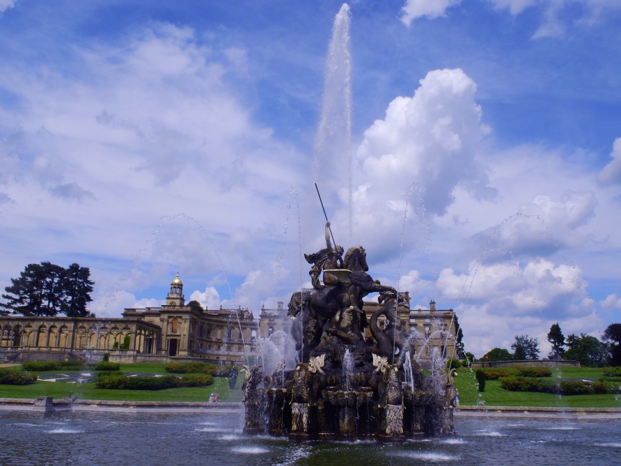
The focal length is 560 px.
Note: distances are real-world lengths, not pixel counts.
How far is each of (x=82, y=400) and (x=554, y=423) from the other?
23440 millimetres

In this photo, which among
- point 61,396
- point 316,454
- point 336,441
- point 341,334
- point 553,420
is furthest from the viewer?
point 61,396

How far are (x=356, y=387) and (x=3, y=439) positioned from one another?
10742mm

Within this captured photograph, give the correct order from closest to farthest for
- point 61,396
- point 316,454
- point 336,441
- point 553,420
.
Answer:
point 316,454 < point 336,441 < point 553,420 < point 61,396

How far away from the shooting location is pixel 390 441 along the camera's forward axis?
56.7 feet

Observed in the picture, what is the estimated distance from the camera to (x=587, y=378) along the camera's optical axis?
53.2 metres

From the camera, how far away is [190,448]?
50.8 ft

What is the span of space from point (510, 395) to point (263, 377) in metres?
25.3

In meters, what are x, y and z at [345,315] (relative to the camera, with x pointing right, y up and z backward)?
(1.35, -3.19, -21.25)

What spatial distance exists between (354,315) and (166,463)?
995 centimetres

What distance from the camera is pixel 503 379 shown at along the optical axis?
1761 inches

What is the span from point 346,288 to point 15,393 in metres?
25.5

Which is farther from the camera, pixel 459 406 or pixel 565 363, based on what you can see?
pixel 565 363

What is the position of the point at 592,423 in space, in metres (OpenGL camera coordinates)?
(13.43, -9.06, -26.11)

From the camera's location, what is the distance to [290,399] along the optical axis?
62.5 ft

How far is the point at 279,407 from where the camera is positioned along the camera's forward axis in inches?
750

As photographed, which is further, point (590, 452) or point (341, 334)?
point (341, 334)

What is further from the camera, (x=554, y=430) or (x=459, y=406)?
(x=459, y=406)

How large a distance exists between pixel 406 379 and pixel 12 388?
31.4 metres

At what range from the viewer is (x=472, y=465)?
1324 cm

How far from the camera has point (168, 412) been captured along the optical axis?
28.3 m

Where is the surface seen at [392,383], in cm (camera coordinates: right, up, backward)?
(270, -498, -1827)

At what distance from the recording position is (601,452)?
51.9 feet
